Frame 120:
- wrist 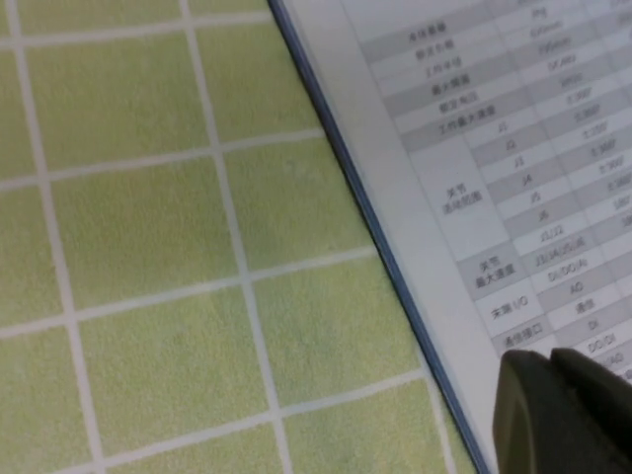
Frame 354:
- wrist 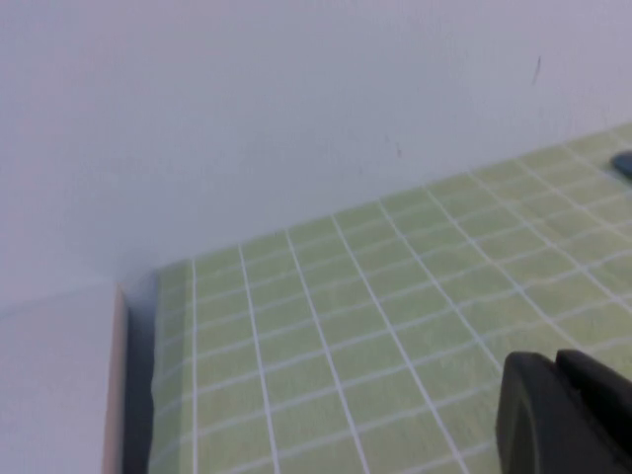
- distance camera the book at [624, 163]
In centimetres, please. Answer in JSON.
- {"value_cm": 55.0}
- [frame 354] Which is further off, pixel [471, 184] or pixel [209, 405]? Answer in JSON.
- {"value": "pixel [471, 184]"}
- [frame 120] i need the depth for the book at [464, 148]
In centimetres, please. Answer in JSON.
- {"value_cm": 19.9}
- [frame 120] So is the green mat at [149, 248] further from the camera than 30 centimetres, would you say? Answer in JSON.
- {"value": false}
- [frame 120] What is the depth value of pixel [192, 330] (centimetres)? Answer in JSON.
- {"value_cm": 17.4}
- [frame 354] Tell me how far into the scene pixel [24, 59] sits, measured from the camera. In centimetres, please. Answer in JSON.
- {"value_cm": 47.1}
